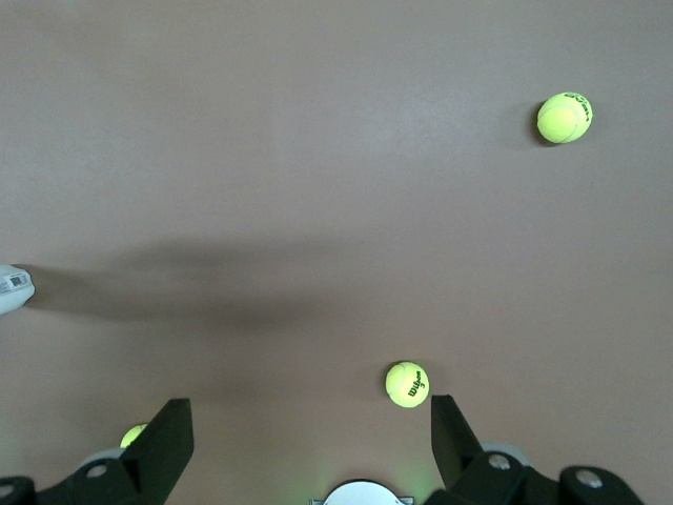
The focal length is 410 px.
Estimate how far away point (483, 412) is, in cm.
68.8
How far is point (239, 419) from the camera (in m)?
0.708
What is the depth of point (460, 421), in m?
0.132
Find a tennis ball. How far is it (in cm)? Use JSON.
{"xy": [566, 115], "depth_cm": 54.4}
